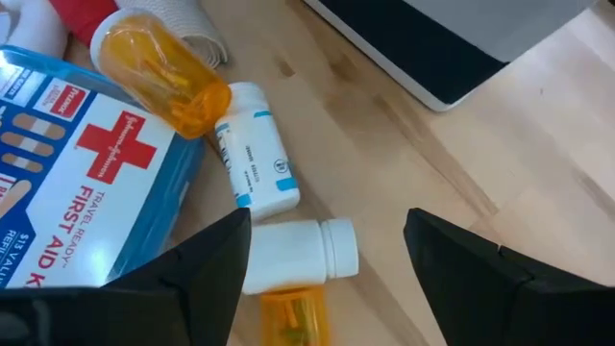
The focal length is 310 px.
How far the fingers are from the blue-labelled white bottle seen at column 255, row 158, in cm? Something like 8.7 centimetres.
